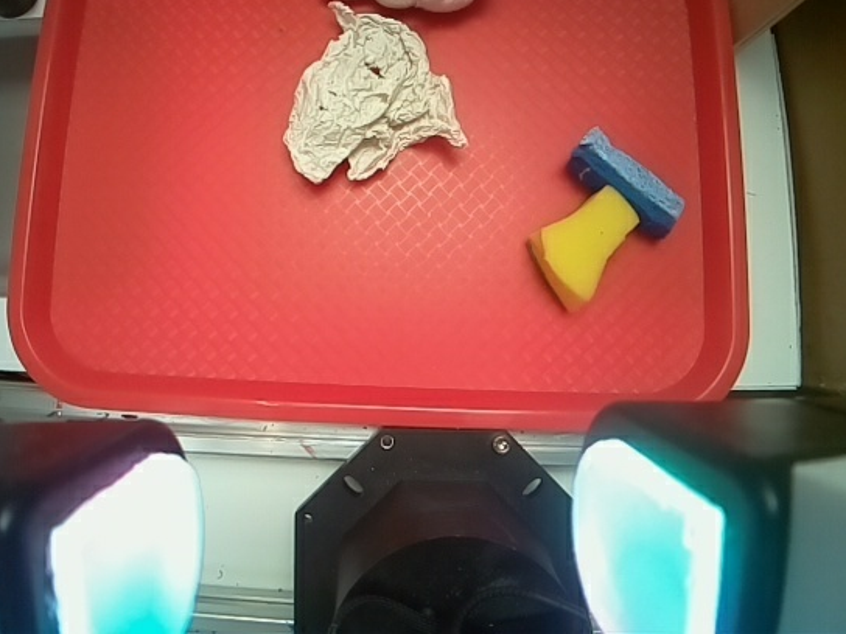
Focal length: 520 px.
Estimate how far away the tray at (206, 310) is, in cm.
29.2
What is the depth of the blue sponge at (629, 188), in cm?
26.8
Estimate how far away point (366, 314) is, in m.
0.282
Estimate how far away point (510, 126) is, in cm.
29.1
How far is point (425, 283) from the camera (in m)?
0.283
